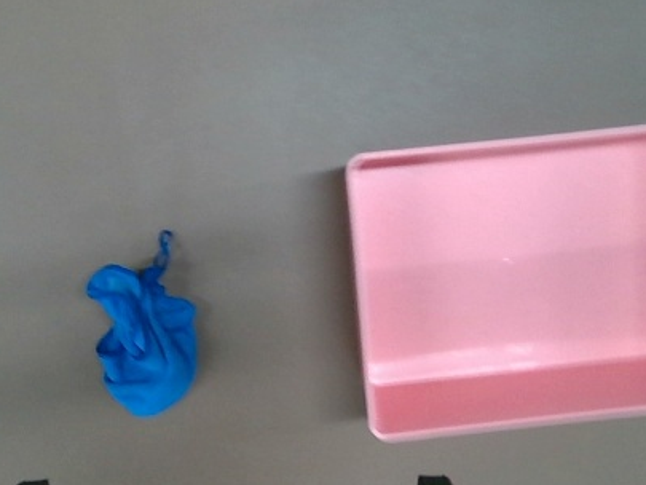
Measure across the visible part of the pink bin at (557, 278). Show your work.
Real size ~ 26.4 cm
Opposite edges: (547, 136), (576, 420)
Size in pixels = sqrt((576 - 547)**2 + (420 - 136)**2) = 285 px
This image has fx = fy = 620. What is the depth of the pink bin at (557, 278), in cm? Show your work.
Depth = focal length * real size / size in pixels = 620 * 26.4 / 285 = 57.4 cm
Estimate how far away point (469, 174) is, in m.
0.59
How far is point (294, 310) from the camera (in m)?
0.61
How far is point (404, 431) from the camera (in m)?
0.54
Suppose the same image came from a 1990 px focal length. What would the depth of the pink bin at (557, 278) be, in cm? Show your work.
Depth = focal length * real size / size in pixels = 1990 * 26.4 / 285 = 184.3 cm
